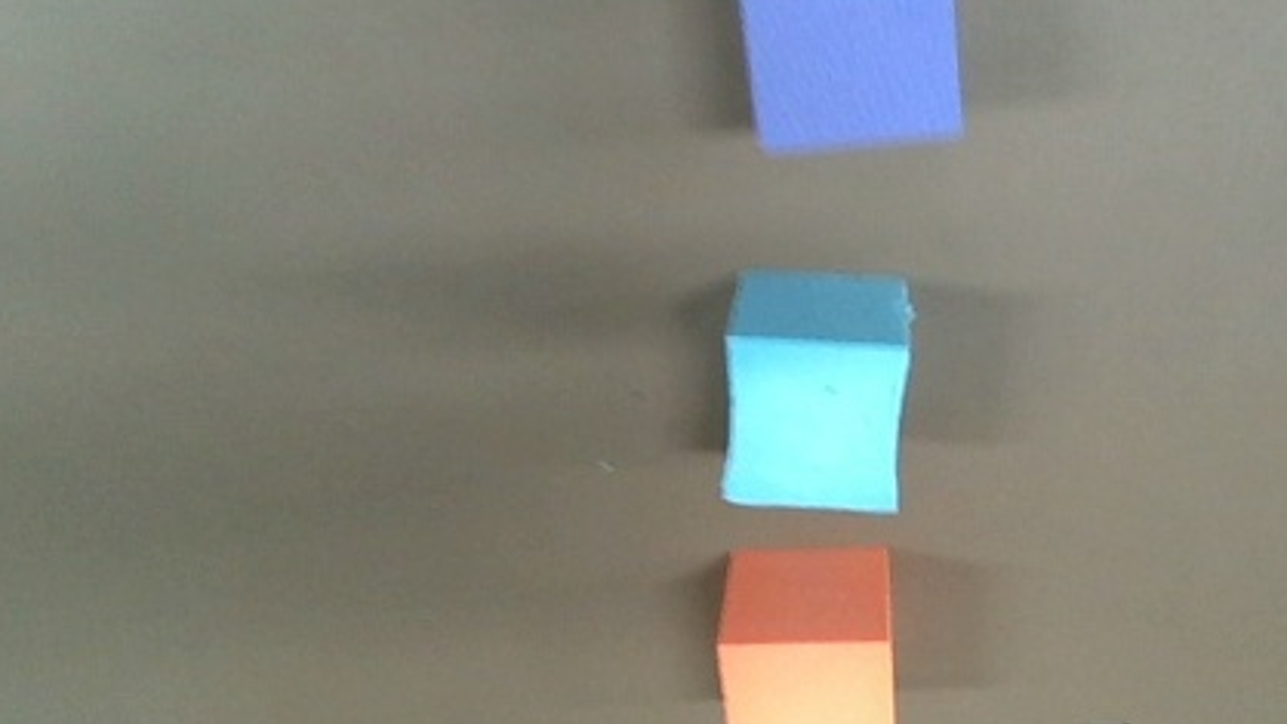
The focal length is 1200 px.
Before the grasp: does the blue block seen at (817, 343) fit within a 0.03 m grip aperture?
no
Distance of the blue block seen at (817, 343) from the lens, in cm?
~39.6 cm
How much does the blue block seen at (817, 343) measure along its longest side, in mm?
~83 mm
